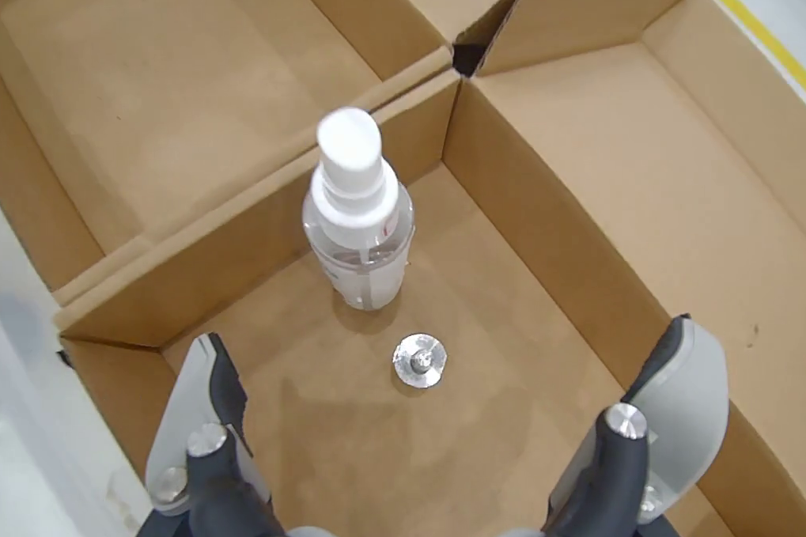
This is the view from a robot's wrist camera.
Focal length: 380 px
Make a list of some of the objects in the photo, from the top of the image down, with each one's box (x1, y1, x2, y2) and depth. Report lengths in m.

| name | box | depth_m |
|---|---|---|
| clear spray bottle | [302, 108, 414, 310] | 0.113 |
| round silver metal part | [392, 334, 447, 388] | 0.218 |
| round silver metal part | [605, 403, 648, 440] | 0.081 |
| round silver metal part | [149, 465, 187, 508] | 0.080 |

